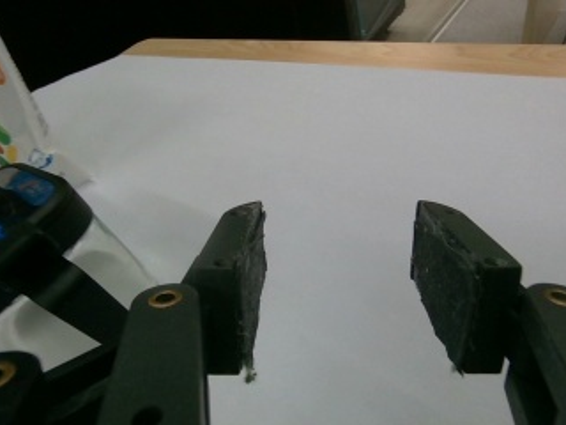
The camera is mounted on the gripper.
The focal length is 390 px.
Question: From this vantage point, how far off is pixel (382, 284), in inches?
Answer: Close to 7.6 in.

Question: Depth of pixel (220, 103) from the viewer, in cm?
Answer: Approximately 38.2 cm.

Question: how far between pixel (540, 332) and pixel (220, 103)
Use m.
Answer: It comes to 0.361 m.

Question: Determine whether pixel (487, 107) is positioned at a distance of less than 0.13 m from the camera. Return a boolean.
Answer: false

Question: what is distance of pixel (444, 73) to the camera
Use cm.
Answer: That's 31.0 cm.

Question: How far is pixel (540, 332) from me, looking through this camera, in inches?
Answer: Its depth is about 2.3 in.

